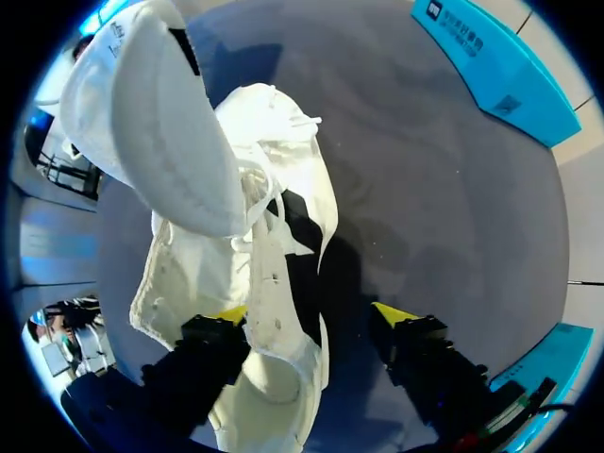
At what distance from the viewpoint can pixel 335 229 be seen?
0.168m

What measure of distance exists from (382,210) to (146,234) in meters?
0.262

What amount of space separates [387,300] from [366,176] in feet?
0.371

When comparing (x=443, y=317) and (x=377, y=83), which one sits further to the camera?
(x=377, y=83)

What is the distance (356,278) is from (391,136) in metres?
0.145

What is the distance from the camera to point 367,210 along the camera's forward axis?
169 millimetres

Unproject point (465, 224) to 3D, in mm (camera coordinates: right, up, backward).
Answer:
(158, 8, -165)

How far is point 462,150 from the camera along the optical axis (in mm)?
172

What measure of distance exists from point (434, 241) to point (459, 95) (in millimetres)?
231

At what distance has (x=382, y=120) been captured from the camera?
17.8 centimetres

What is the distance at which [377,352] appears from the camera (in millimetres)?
157

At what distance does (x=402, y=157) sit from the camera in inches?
6.82

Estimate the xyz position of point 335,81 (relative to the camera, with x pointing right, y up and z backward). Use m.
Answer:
(0.024, 0.178, -0.185)

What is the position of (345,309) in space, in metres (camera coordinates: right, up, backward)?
(0.027, -0.067, -0.162)

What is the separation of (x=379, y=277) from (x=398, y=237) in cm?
4.0

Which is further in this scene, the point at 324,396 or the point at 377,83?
the point at 377,83

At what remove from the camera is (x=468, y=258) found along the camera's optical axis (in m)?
0.161

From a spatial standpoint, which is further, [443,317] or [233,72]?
[233,72]

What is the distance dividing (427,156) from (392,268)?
0.122 meters

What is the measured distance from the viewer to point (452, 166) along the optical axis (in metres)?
0.171

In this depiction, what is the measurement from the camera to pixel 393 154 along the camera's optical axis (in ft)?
0.570
